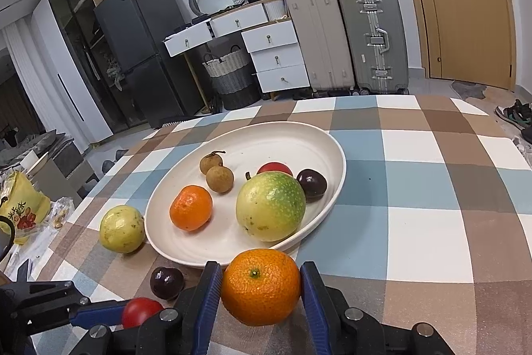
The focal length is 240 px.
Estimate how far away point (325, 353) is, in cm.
6.8
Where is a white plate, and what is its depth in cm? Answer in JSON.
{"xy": [300, 145], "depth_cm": 26.1}
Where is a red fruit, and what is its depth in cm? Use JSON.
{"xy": [139, 309], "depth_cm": 12.6}
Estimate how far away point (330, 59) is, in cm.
124.4
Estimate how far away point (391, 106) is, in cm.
28.8
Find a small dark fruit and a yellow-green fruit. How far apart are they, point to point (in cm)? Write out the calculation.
Small dark fruit: pixel (313, 183), depth: about 19.0 cm
Yellow-green fruit: pixel (121, 231), depth: about 20.6 cm
Offset in the image plane: about 18.0 cm
Depth offset = 20.6 - 19.0 = 1.6 cm
Distance = sqrt(offset in the image plane^2 + depth offset^2) = sqrt(18.0^2 + 1.6^2) = 18.1 cm
